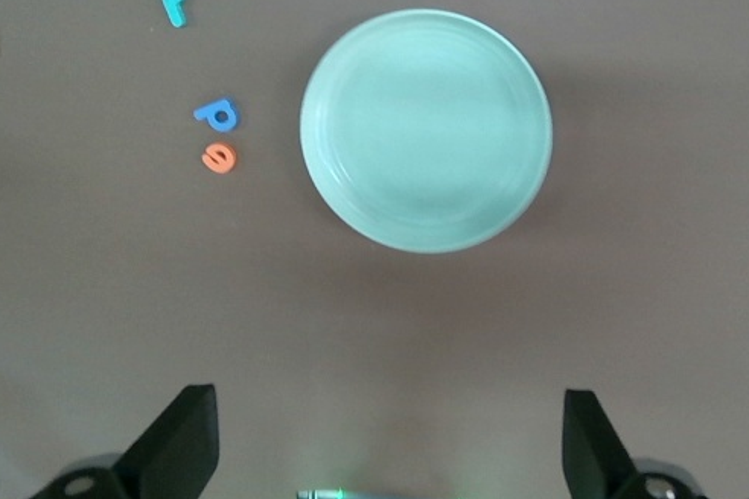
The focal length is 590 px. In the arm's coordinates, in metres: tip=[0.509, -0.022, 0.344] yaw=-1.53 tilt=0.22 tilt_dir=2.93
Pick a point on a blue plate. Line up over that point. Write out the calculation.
Blue plate: at (428, 122)
Spot straight below the gripper: (440, 126)
Offset right in the image ≈ -0.010 m
Offset up in the image ≈ 0.003 m
Image right, in the arm's axes = (cos(yaw), sin(yaw)) = (cos(-1.53), sin(-1.53)) = (0.041, -0.999)
Image up, in the arm's axes = (-sin(yaw), cos(yaw)) = (0.999, 0.041)
Move = offset right * image right + offset up * image up = -0.010 * (0.041, -0.999) + 0.003 * (0.999, 0.041) = (0.003, 0.010) m
Target = tip + move = (0.509, -0.022) + (0.003, 0.010) = (0.512, -0.012) m
Distance to move = sqrt(0.003^2 + 0.010^2) = 0.010 m
Lined up already (within 0.02 m)? 0.010 < 0.02, so yes
